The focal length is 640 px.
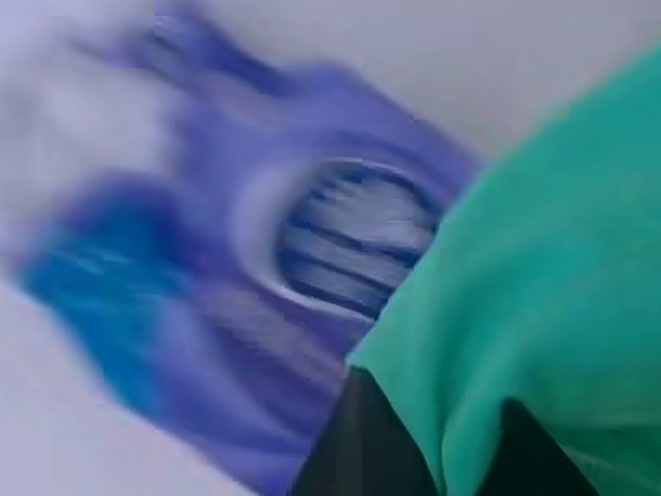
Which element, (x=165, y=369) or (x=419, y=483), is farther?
(x=165, y=369)

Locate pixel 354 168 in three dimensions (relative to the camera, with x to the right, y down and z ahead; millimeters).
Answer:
(14, -43, 356)

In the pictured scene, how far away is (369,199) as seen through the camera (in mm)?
355

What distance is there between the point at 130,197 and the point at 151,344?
85 mm

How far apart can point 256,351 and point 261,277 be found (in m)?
0.040

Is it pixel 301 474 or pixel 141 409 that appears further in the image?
pixel 141 409

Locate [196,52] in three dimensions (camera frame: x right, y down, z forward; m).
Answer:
(-0.077, -0.112, 0.382)

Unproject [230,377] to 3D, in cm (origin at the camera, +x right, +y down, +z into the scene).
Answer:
(-5.3, 7.0, 33.9)

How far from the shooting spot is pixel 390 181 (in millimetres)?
357

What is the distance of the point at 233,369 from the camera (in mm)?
339

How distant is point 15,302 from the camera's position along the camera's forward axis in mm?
373

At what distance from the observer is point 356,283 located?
350 mm

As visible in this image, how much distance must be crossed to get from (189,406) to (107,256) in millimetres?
94

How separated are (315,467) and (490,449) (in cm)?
1.9

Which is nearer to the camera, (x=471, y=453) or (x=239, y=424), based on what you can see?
(x=471, y=453)

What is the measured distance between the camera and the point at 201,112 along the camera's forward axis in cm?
38.1

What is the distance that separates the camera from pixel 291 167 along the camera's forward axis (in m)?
0.351

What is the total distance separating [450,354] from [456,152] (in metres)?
0.300

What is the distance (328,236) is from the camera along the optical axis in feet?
1.149

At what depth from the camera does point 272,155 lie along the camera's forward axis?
0.353 meters
